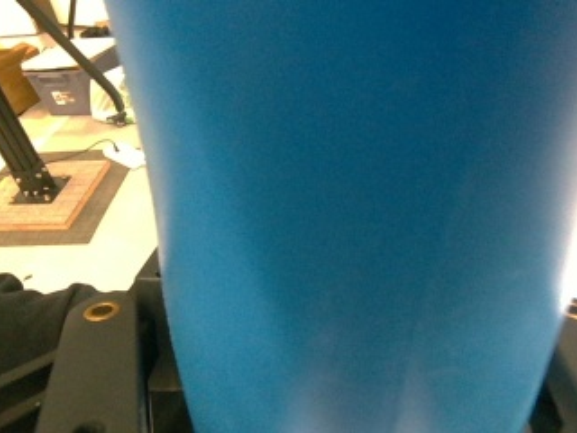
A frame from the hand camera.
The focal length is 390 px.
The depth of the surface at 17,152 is 1509 mm.
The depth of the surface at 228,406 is 62 mm.
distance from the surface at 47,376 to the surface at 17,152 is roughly 1795 mm
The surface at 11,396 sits 66 mm from the camera.
